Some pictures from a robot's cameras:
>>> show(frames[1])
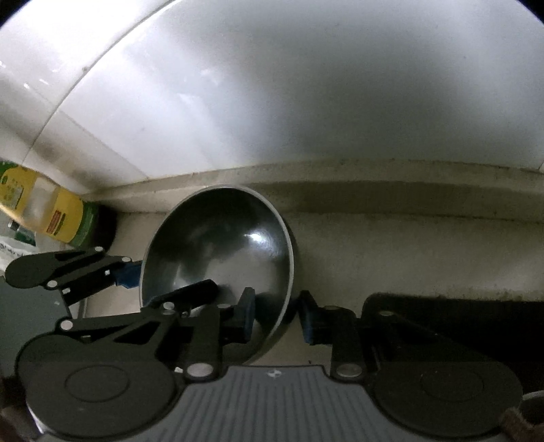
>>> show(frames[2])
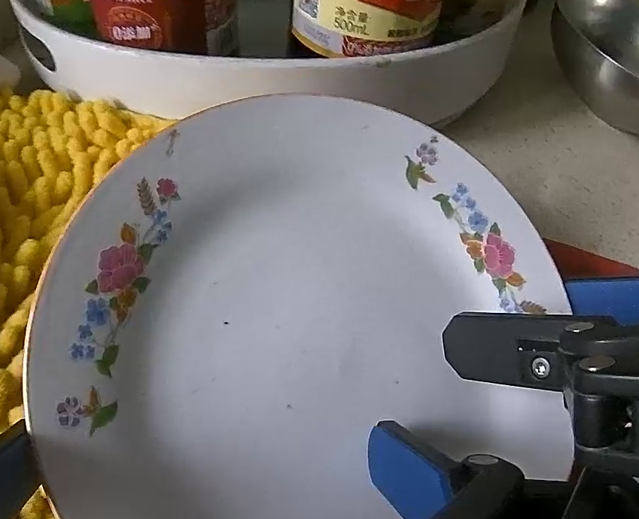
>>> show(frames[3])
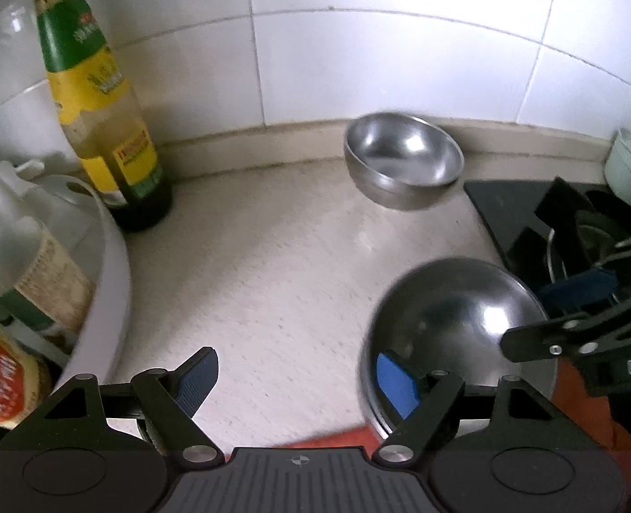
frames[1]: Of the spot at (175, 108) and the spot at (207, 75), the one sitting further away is the spot at (175, 108).
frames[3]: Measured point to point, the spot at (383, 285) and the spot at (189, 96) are 25.3 cm apart.
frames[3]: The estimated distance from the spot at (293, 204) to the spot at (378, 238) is 8.9 cm.
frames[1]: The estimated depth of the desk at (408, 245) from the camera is 15.2 cm.
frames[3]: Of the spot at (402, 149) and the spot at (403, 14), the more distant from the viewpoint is the spot at (402, 149).
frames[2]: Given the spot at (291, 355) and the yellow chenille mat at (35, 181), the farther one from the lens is the yellow chenille mat at (35, 181).
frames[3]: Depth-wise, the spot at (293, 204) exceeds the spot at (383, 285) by 5.1 cm.
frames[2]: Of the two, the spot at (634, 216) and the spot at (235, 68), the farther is the spot at (634, 216).
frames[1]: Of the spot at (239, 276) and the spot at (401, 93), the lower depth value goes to the spot at (401, 93).
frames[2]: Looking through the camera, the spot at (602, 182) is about 27.0 cm away.
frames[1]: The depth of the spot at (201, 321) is 8.3 cm.
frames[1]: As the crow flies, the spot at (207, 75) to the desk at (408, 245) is 15.7 cm.
